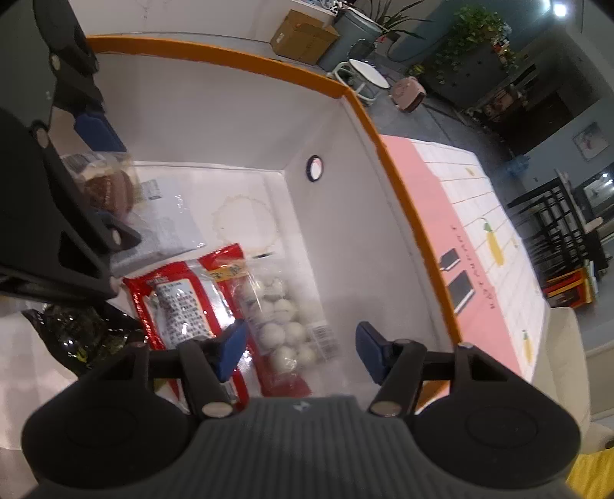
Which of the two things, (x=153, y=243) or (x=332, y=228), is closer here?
(x=153, y=243)

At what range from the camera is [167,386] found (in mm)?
153

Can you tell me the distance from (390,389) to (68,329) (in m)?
0.156

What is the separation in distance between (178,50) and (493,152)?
14.293 ft

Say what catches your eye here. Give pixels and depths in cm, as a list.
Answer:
- orange-rimmed white box (388, 162): 17.5 cm
- dark crinkly packet (77, 334): 11.6 cm
- red snack bag (177, 303): 15.9 cm

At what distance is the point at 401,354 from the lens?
0.087 metres

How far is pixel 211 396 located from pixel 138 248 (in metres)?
0.139

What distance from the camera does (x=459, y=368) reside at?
72mm

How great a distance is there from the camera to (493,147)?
3.440 meters

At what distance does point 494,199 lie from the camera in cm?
71.5

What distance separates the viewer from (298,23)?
106.3 centimetres

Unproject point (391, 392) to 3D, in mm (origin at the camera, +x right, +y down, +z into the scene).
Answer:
(22, 33, 64)

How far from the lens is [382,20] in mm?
1368

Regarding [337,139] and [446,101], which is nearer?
[337,139]

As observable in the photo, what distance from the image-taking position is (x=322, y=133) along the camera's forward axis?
0.730ft

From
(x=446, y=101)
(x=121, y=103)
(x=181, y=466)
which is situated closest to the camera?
(x=181, y=466)

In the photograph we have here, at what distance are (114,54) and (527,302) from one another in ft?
2.816

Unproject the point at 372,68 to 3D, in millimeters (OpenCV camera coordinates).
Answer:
(390, -1063, 1319)
